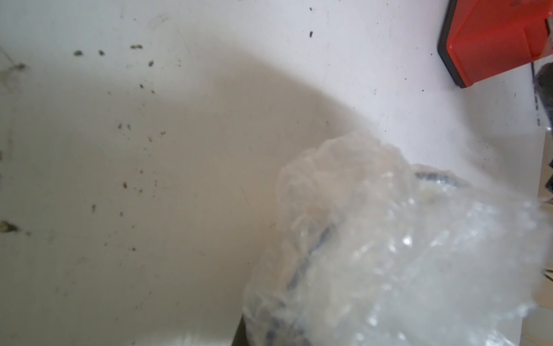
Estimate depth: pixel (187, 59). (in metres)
0.092 metres from the camera.
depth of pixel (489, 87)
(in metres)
0.283 metres from the camera.
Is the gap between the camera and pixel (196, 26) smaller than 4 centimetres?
nope
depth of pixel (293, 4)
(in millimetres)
119 millimetres or so.
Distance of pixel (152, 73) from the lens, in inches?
About 3.4 inches.
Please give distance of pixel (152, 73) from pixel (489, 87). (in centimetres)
~37.0 centimetres
